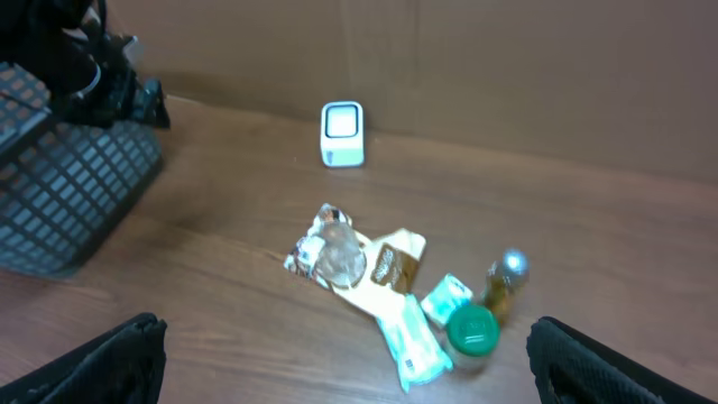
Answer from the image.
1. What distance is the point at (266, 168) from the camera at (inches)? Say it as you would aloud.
thirty-three inches
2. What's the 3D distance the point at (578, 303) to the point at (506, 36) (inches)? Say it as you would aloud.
eighteen inches
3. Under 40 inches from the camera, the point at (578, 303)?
yep
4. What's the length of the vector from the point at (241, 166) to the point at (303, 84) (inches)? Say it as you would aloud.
nine inches
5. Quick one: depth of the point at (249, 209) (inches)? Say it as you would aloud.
thirty inches
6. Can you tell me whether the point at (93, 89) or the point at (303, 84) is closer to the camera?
the point at (93, 89)
